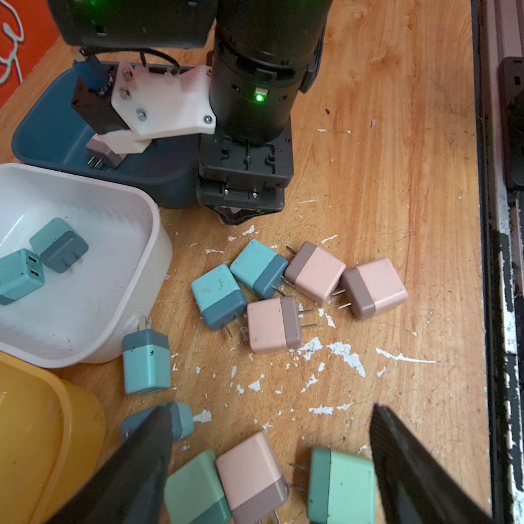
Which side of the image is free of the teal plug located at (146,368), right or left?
Right

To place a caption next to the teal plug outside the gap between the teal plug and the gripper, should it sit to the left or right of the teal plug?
Left

